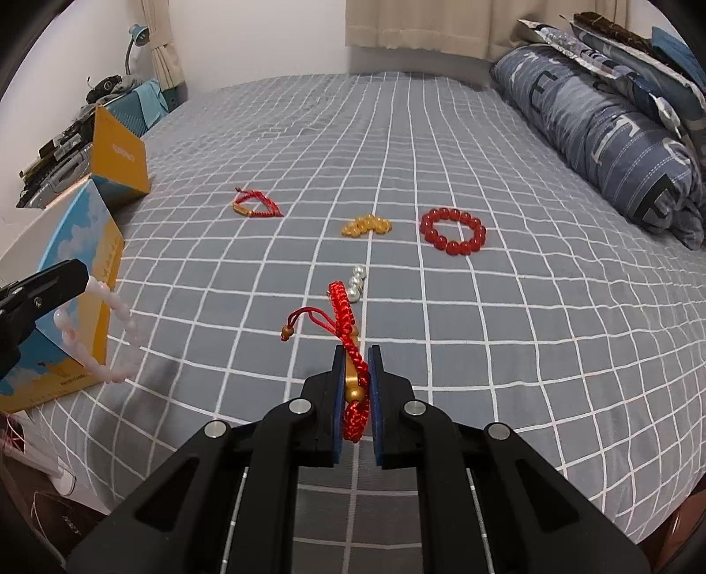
Q: Tell me the distance from the viewpoint to the spot at pixel x=189, y=345. (Unit: metres)
A: Around 0.192 meters.
Q: Tell me the distance from the viewpoint to the spot at pixel x=451, y=351. (Unit: metres)
A: Around 0.191 meters.
Q: Tell me the distance from the viewpoint to the spot at pixel x=208, y=114. (Unit: metres)
A: Around 0.734 meters.
Q: Tell me the distance from the viewpoint to the spot at pixel x=354, y=73. (Unit: metres)
A: Around 0.846 meters.
Q: Tell me the distance from the viewpoint to the spot at pixel x=297, y=59. (Unit: metres)
A: Around 0.809 meters.
Q: Tell me the distance from the viewpoint to the spot at pixel x=485, y=393. (Unit: metres)
A: Around 0.169 meters.
Q: Calculate the distance from the spot at pixel x=451, y=351 to the spot at pixel x=401, y=510. (Unit: metres)
A: Around 0.119 meters.
